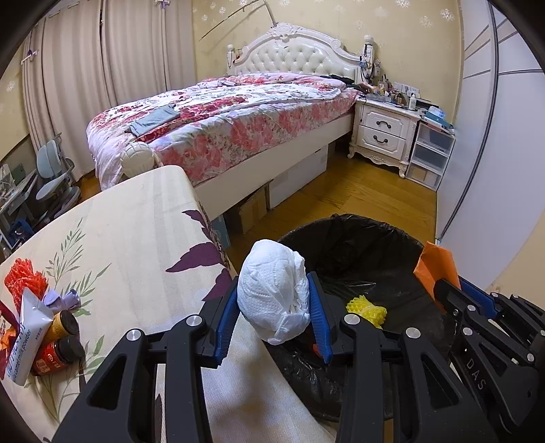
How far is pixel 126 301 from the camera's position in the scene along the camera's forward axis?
13.2 cm

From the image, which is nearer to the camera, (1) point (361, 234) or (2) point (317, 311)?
(2) point (317, 311)

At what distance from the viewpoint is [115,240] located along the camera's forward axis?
0.599ft

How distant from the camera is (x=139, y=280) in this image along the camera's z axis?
14.9cm

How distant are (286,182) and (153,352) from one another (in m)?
1.17

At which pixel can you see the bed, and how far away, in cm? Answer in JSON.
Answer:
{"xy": [221, 116], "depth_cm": 62.3}

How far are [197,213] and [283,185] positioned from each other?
0.99m

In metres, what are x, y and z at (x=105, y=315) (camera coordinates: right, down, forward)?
(-0.140, 0.071, 0.120)

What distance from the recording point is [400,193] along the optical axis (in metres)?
1.31

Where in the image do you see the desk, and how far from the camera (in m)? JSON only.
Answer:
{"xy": [129, 245], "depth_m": 0.177}

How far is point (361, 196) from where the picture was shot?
128.3cm

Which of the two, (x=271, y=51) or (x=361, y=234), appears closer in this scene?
(x=361, y=234)

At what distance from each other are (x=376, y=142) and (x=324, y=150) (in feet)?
1.66

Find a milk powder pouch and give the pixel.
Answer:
(27,341)

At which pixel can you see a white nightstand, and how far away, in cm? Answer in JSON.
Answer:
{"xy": [385, 133], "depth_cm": 133.8}

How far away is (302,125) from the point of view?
3.188 ft

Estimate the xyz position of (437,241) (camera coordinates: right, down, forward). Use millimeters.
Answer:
(951, 70, 944)

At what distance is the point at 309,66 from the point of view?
1.63 meters

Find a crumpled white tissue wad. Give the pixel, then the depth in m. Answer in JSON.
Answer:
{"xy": [273, 290], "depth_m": 0.092}

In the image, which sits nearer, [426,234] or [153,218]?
[153,218]

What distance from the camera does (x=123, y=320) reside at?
0.12m

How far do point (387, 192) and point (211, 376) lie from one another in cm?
152.1
